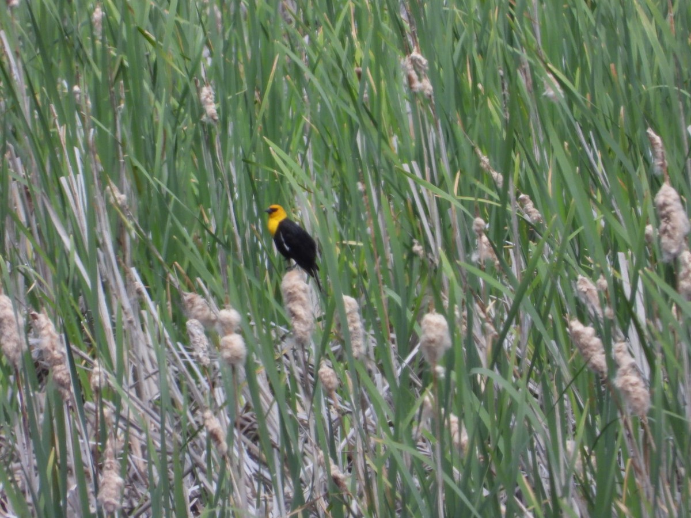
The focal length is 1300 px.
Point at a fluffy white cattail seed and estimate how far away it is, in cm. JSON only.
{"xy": [53, 353], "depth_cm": 227.8}
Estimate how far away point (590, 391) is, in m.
2.694
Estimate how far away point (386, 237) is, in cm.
292.4
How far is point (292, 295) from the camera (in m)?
2.245
